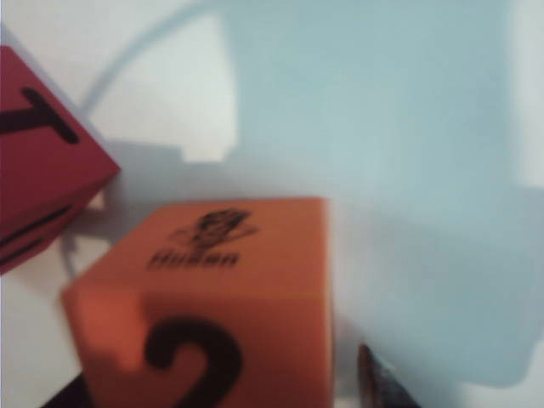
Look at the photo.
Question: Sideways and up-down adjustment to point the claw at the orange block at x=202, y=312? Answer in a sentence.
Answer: Translate 0.4 centimeters to the left and 2.8 centimeters up.

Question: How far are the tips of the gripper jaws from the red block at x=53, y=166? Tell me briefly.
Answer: Approximately 7.1 centimeters.

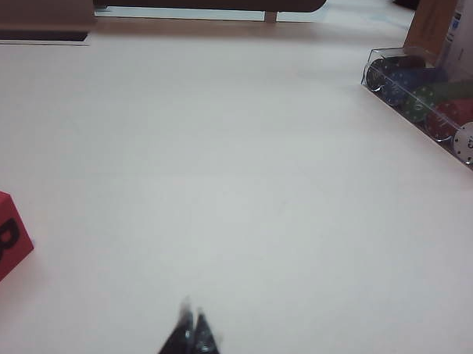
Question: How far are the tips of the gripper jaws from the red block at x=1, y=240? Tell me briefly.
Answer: Approximately 17.8 centimeters.

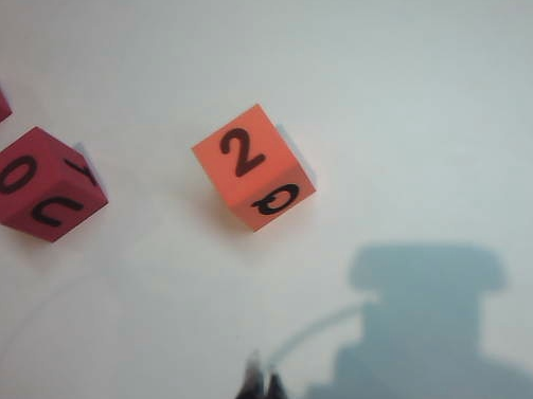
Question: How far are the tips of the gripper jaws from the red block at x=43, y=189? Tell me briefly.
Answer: Approximately 27.5 centimeters.

